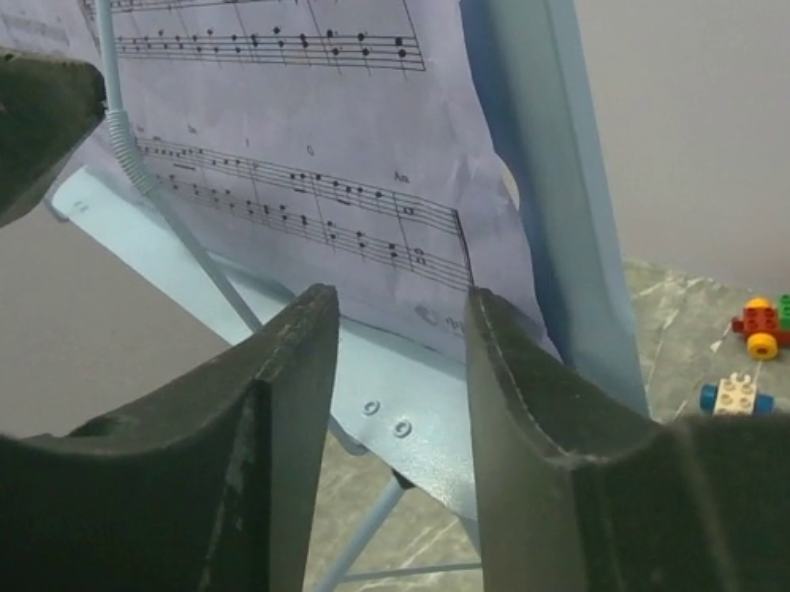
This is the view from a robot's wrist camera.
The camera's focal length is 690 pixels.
Input: Estimate depth: the thin white sheet-music page. Report lengths in cm.
Output: 16.3cm.
Input: how much do we shift the wrist sideways to center the fingers on the thin white sheet-music page
Report lengths in cm.
Output: Left: 2.2cm.
